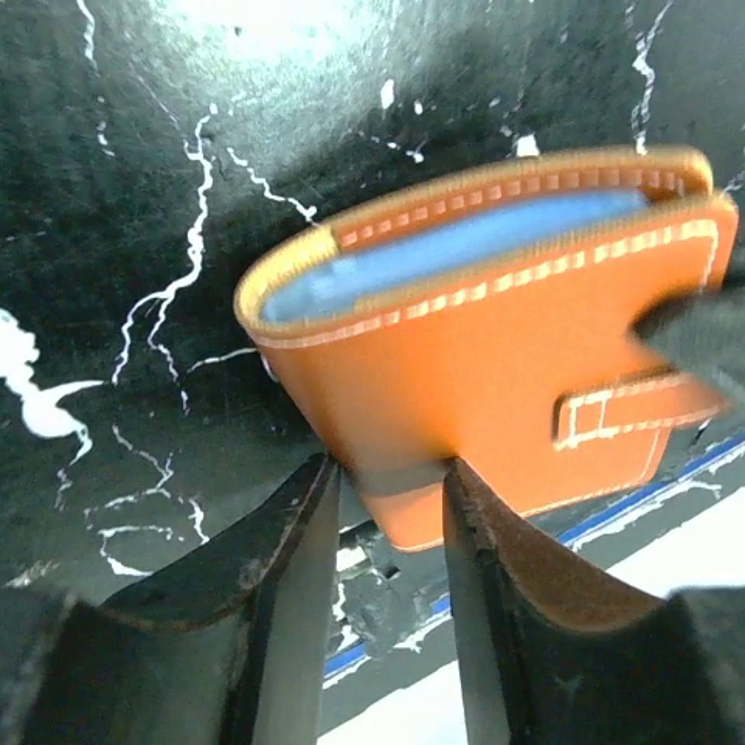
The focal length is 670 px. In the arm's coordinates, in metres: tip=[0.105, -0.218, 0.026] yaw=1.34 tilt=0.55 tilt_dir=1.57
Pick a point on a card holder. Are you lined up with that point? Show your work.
Card holder: pixel (440, 314)
Going straight down, the gripper lands at: (387, 458)
Gap right in the picture: about -0.001 m
Gap up in the picture: about 0.053 m
Picture right, in the arm's axes = (cos(yaw), sin(yaw)) = (cos(1.34), sin(1.34)) = (0.229, 0.973)
Picture up, in the arm's axes = (-sin(yaw), cos(yaw)) = (-0.973, 0.229)
Move = gap right * picture right + gap up * picture up = -0.001 * (0.229, 0.973) + 0.053 * (-0.973, 0.229) = (-0.052, 0.011) m
Goal = tip + move = (0.105, -0.218) + (-0.052, 0.011) = (0.053, -0.207) m
Length of the move = sqrt((-0.052)^2 + 0.011^2) = 0.053 m
Lined up (within 0.02 m)? 0.053 >= 0.02, so no
